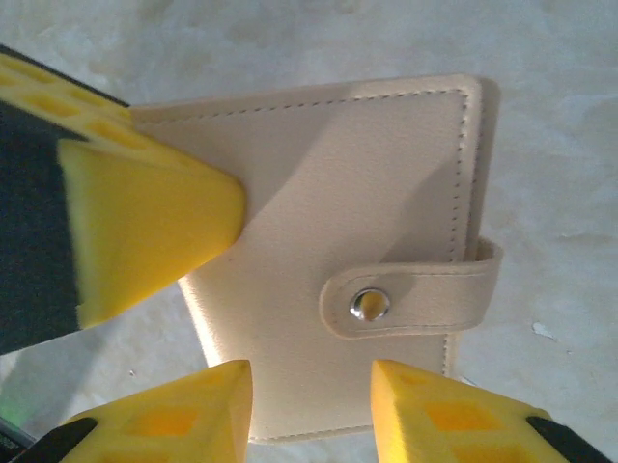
What's the distance to the spot at (99, 21) from the camera position (millimeters)?
Answer:
approx. 292mm
the spot at (363, 55) further from lens than the spot at (53, 334)
Write 1 for yes and 0 for no.
Answer:
1
What's the depth of the spot at (528, 318) in this frame (millimeters)?
Answer:
approx. 182mm
